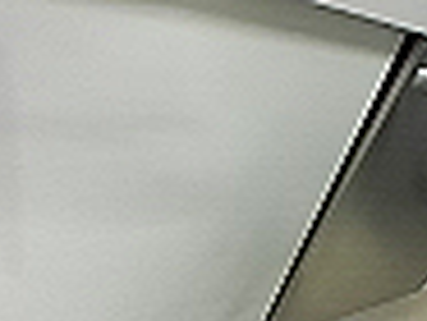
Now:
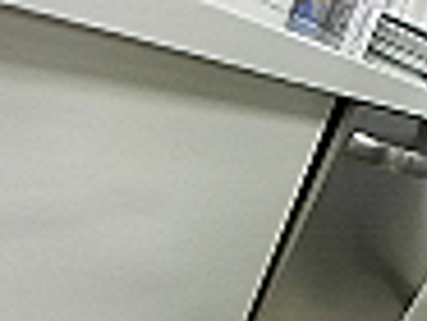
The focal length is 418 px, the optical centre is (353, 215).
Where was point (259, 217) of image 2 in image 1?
[324, 144]
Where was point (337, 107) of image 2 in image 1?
[406, 42]
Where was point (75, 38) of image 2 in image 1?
out of view
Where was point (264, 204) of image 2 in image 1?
[329, 132]
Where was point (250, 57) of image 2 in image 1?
out of view
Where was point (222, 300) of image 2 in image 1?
[287, 216]
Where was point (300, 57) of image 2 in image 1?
out of view
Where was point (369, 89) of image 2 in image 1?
out of view
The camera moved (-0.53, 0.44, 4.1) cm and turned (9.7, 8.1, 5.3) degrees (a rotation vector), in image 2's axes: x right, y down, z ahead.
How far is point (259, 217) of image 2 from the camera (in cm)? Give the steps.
In image 1: (324, 144)
Lens distortion: small
Corrected for the turn = (324, 144) rotated by (-9.7, -8.1, -5.3) degrees = (261, 220)
Shift in y = 220 - 217 = 3 px, too small to triangulate
Depth by eye ≈ 50.8 cm
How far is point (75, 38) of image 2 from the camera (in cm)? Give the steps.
In image 1: out of view, so can't triangulate
Depth by eye ≈ 26.9 cm
